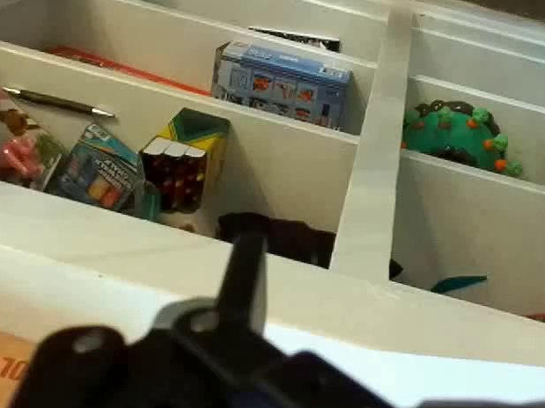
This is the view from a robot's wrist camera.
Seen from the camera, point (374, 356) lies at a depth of 0.375 meters.
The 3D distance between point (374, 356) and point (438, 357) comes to 0.037 meters.
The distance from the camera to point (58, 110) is 0.795 meters.
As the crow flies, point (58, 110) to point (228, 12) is 0.590 meters.
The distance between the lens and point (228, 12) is 1.291 meters.
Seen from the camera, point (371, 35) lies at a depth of 1.241 meters.
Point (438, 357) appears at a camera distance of 0.373 meters.
